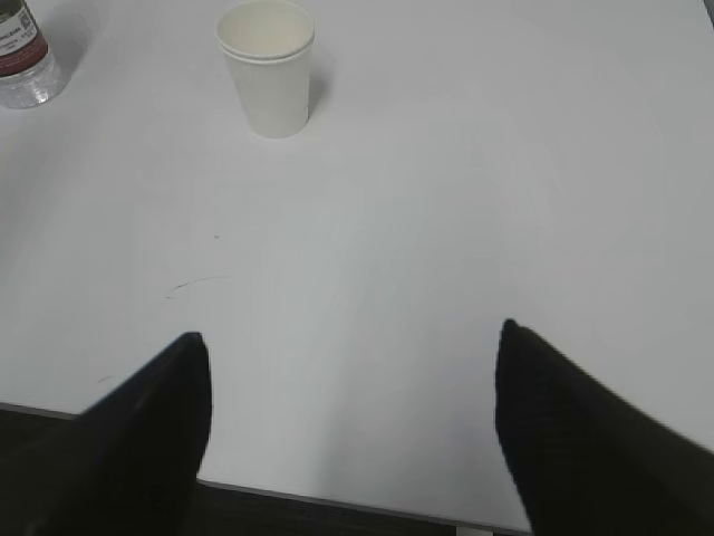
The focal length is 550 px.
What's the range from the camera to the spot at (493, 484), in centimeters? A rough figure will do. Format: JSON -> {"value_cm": 31}
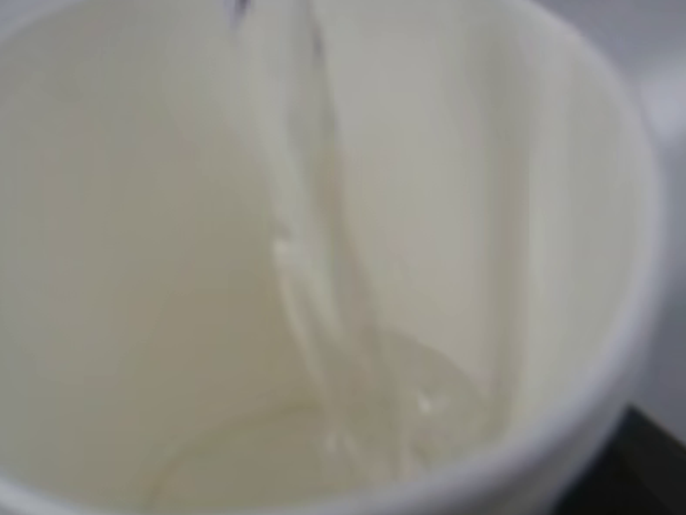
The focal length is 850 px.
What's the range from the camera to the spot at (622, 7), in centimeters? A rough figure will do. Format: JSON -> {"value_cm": 28}
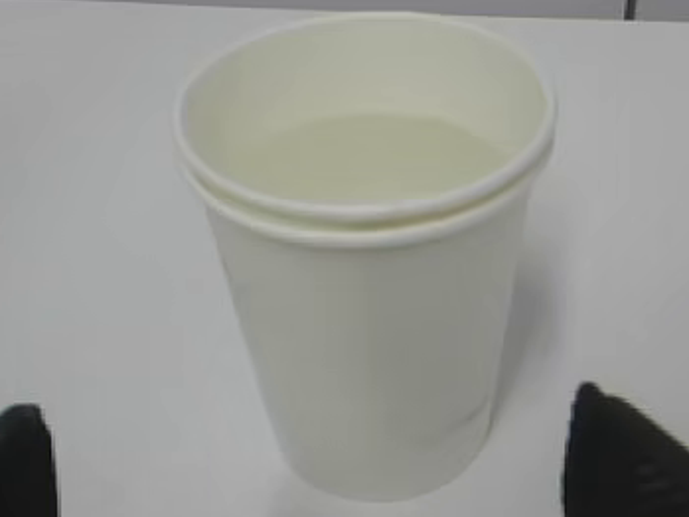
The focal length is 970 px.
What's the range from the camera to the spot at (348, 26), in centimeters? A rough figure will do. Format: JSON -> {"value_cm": 21}
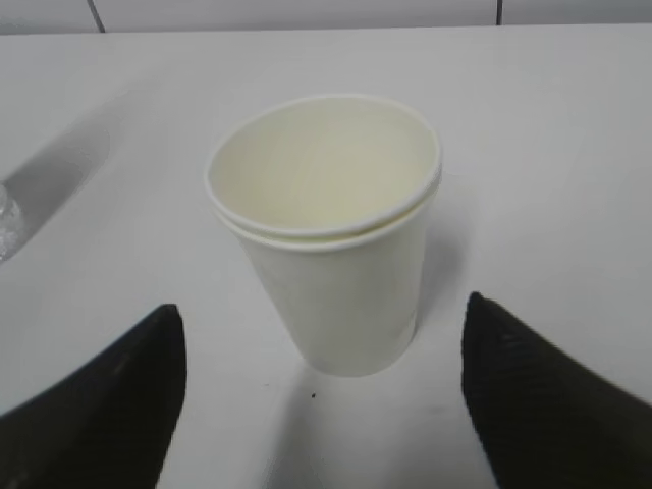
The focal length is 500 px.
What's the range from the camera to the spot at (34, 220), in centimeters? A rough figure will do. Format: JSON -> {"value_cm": 30}
